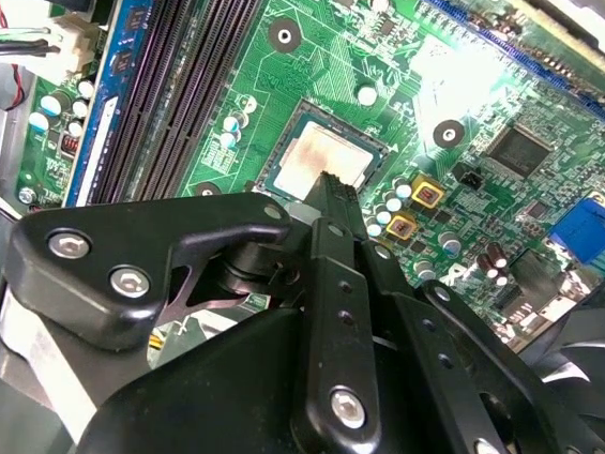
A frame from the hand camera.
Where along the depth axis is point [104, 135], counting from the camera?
About 0.162 meters.
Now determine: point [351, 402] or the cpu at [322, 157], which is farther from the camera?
The cpu at [322, 157].
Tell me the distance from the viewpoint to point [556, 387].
About 0.163 meters.
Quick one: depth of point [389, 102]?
About 0.167 meters.
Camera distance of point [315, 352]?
About 0.071 meters.
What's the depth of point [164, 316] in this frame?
About 0.096 meters.
